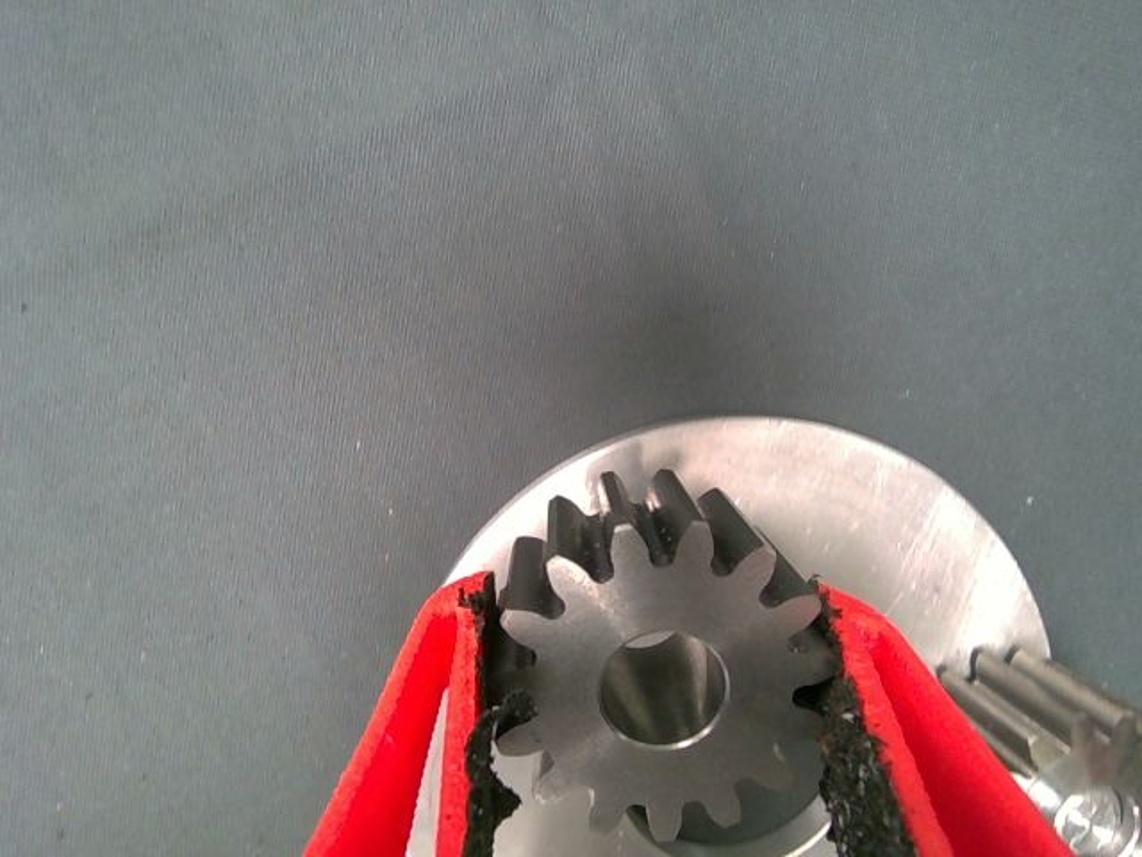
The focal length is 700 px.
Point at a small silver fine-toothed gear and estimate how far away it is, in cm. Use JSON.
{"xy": [664, 620], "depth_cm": 8.0}
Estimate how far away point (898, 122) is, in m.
0.143
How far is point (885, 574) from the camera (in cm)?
14.7
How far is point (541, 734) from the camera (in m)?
0.083
